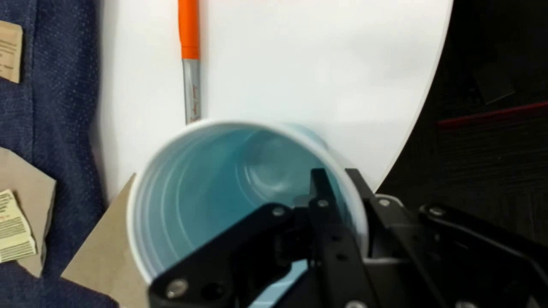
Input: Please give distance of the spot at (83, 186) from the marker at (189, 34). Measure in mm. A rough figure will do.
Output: 155 mm
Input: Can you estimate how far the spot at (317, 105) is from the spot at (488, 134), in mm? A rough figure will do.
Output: 865 mm
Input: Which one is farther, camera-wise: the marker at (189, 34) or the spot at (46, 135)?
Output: The spot at (46, 135)
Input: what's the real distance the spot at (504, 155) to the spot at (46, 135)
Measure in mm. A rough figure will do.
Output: 1041 mm
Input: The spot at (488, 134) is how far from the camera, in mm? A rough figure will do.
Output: 880 mm
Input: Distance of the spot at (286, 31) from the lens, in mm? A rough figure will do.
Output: 220 mm
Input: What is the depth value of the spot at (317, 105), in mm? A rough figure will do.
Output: 225 mm
